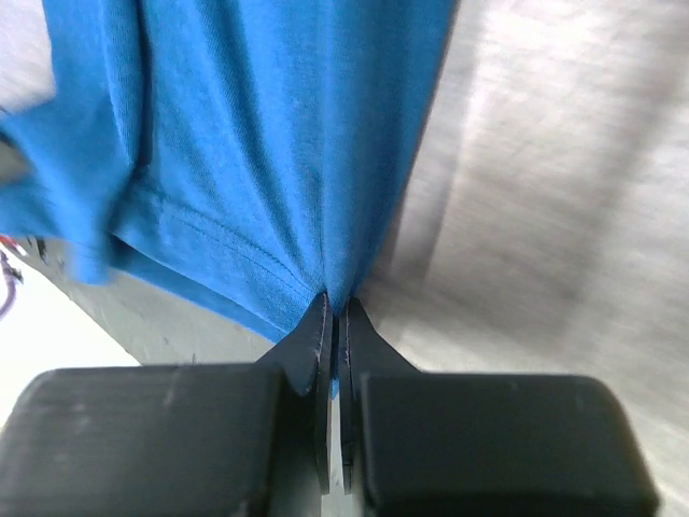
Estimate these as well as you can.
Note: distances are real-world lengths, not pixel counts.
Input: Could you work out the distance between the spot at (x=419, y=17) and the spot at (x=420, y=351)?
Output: 9.9 cm
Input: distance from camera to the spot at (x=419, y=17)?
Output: 10.4 cm
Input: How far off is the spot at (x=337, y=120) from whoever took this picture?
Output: 11.9 cm
